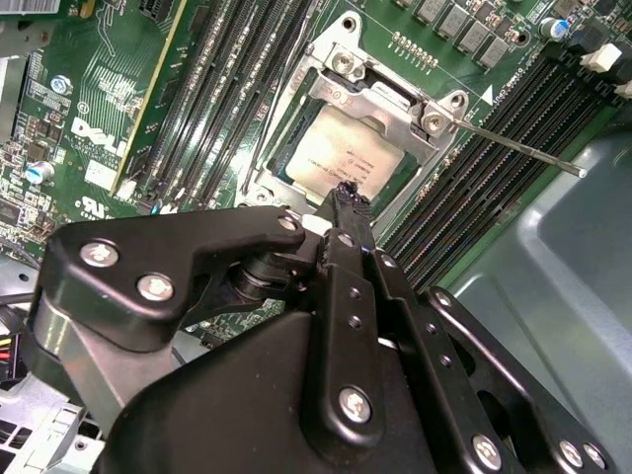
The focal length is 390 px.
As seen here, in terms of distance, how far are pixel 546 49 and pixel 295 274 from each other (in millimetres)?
136

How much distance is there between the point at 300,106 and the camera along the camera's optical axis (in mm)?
167

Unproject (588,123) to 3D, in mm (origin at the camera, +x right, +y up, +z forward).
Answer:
(119, 48, 168)

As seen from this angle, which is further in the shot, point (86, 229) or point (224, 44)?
point (224, 44)

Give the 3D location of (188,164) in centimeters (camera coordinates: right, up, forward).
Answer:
(-5.9, 3.3, 18.0)

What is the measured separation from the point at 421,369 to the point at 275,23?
137 mm

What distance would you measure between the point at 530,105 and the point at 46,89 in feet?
0.684

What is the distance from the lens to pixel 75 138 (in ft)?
0.585

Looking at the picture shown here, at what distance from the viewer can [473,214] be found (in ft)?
0.629

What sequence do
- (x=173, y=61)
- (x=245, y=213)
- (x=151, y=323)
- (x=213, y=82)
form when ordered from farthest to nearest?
(x=213, y=82), (x=173, y=61), (x=245, y=213), (x=151, y=323)

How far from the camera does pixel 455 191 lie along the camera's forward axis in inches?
7.33

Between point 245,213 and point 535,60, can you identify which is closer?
point 245,213

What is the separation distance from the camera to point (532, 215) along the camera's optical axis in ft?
0.624

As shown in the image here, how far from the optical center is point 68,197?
0.193 metres

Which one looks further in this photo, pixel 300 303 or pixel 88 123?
pixel 88 123

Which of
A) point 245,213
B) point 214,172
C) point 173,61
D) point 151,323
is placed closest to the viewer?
point 151,323

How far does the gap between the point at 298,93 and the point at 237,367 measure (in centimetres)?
12.8

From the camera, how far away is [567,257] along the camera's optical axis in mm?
165

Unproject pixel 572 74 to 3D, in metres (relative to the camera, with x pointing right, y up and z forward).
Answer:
(0.104, 0.065, 0.157)

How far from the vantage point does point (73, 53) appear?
0.160m

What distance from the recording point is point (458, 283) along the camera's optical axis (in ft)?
0.692

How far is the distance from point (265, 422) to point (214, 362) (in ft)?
0.043

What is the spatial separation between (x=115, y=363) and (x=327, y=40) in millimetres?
140
